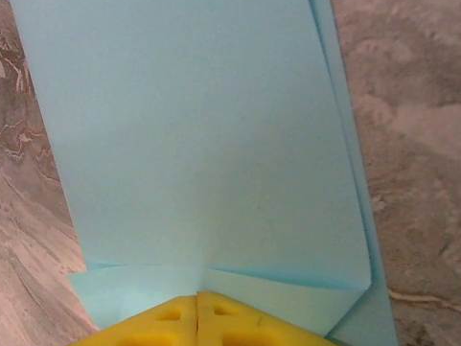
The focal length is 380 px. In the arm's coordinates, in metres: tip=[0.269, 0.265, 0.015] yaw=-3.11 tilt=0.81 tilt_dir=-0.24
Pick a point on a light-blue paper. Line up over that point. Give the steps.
Light-blue paper: at (185, 60)
Spot straight below the gripper: (205, 308)
Gap right in the image ≈ -0.003 m
Gap up in the image ≈ 0.061 m
Image right, in the arm's axes = (cos(yaw), sin(yaw)) = (cos(-3.11), sin(-3.11)) = (-1.000, -0.032)
Image up, in the arm's axes = (-sin(yaw), cos(yaw)) = (0.032, -1.000)
Move = gap right × image right + gap up × image up = -0.003 × (-1.000, -0.032) + 0.061 × (0.032, -1.000) = (0.005, -0.061) m
New position = tip + move = (0.269, 0.265) + (0.005, -0.061) = (0.274, 0.204) m
Distance to move = √(0.005² + (-0.061)²) = 0.061 m
Lined up already (within 0.02 m)? 0.061 ≥ 0.02, so no
